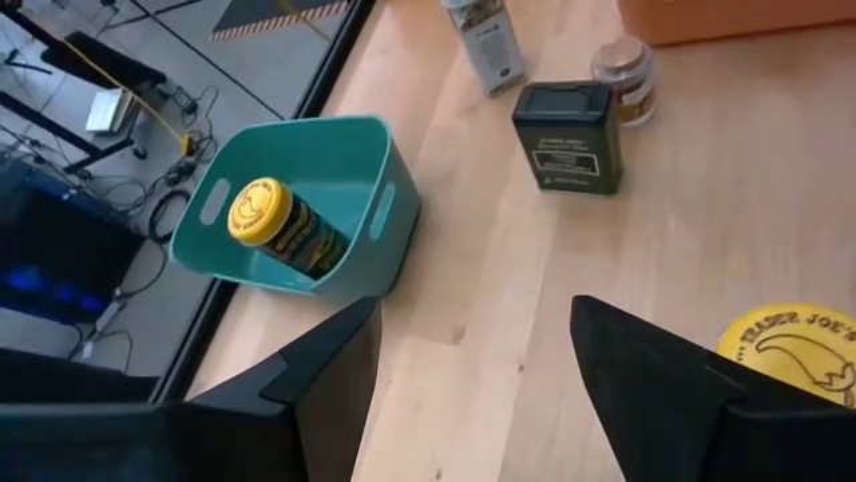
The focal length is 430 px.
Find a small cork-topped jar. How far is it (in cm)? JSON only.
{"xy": [622, 62], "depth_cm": 28.5}
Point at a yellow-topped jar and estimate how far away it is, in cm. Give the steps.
Position in the image: (277, 226)
Edges: (268, 253), (306, 204)
Span in the image = √((306 - 268)² + (253 - 204)²) = 62 px
Actual span ≈ 4.4 cm
Depth = focal length · actual span / span in the image = 430 · 4.4 / 62 = 30.5 cm
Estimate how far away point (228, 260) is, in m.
0.413
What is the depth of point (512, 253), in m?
0.321
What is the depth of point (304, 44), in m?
2.365
